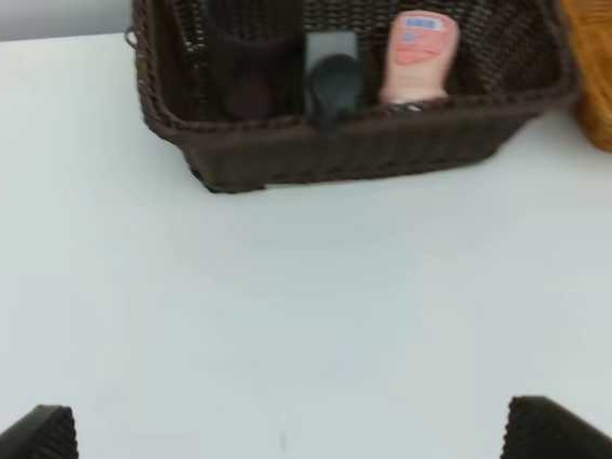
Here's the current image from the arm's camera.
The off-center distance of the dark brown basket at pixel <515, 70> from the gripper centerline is 7 inches right.
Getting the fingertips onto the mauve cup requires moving 0 inches left, 1 inch up and 14 inches forward.
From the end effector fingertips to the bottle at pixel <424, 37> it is 17 inches.
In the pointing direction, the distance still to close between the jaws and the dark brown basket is 16 inches.
